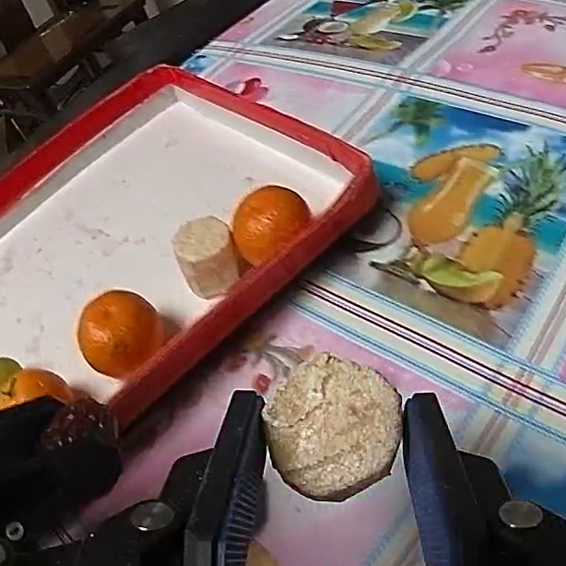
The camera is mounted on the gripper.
Q: Before I do anything, I need to know how wide the pale chunk located at (x=332, y=438) is.
A: 2.7 cm.
